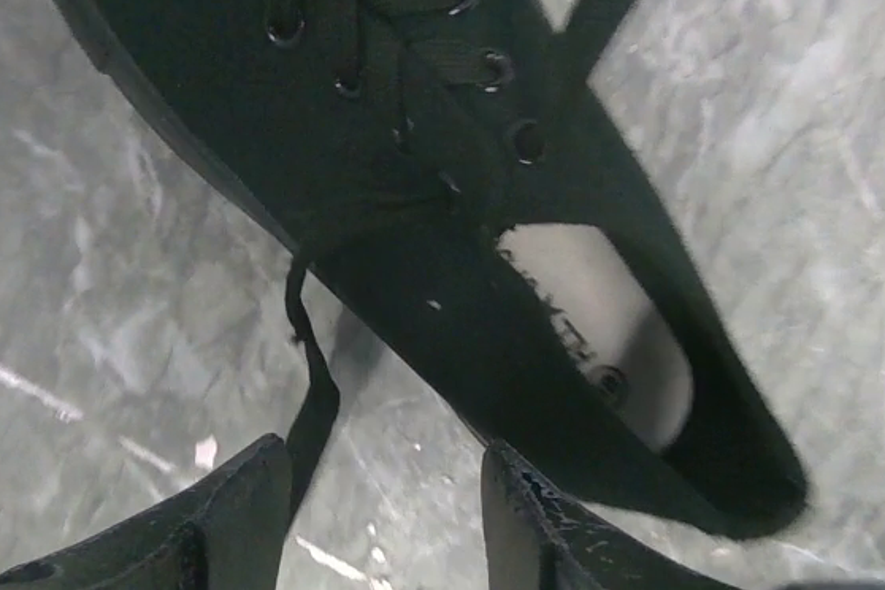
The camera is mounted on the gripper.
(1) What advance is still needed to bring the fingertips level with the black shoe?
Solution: 4.2 centimeters
